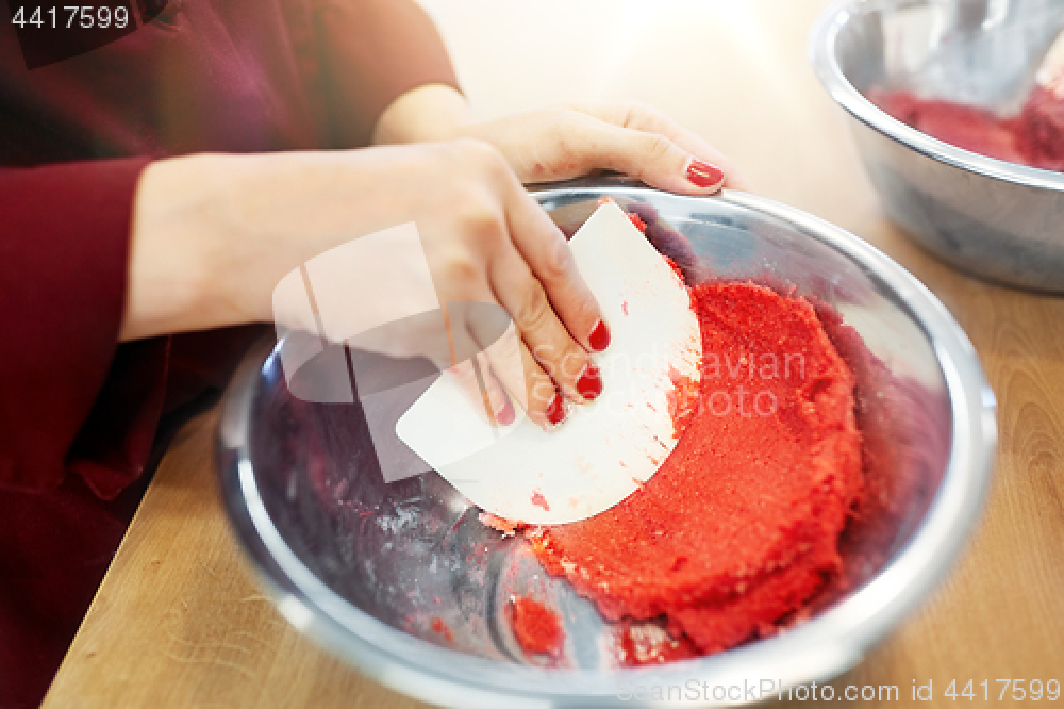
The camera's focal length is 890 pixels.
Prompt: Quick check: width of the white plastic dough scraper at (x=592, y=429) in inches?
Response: 5.3

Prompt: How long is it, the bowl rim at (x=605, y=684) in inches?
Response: 8.8

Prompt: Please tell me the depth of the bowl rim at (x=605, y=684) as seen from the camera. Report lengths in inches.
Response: 10.4

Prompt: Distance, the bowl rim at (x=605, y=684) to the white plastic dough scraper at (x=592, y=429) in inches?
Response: 5.8

